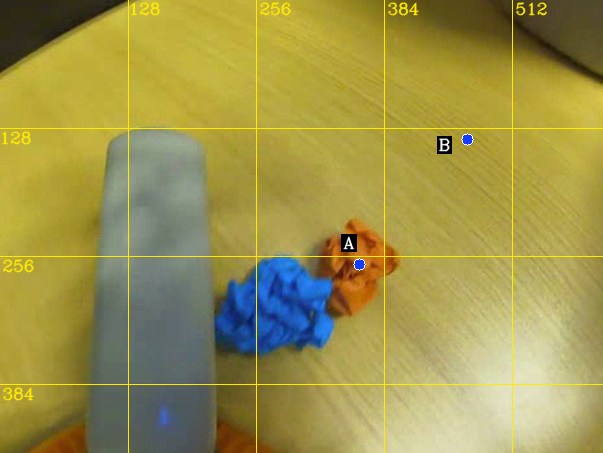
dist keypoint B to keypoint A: 11cm
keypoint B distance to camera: 21cm
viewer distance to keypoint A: 16cm
